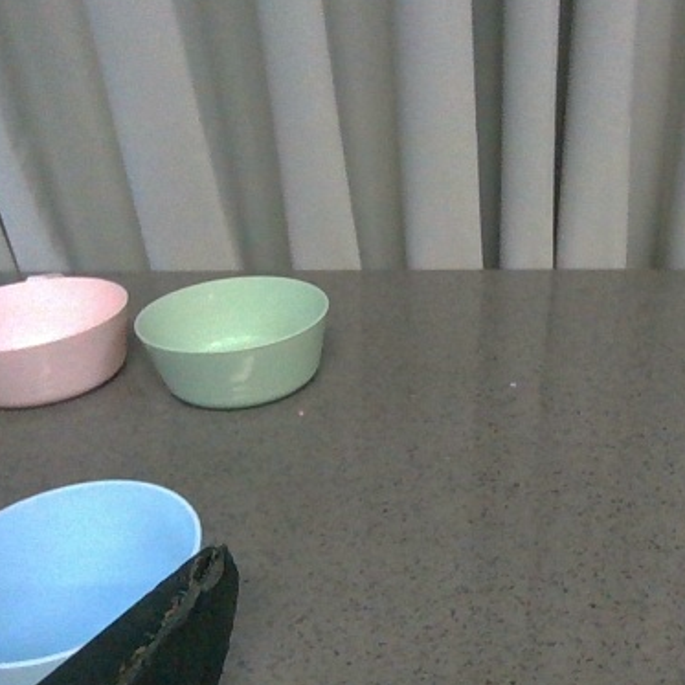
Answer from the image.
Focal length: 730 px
Would moving the gripper 52 mm in its pointing direction leave it still before the blue cup at (43,572)?
Answer:
Yes.
Which way, up or down in its own camera frame, should the end effector shift to point directly at the blue cup at (43,572)?
Answer:
Down.
which way to nudge the arm for the blue cup at (43,572), left or right
Answer:
Left.
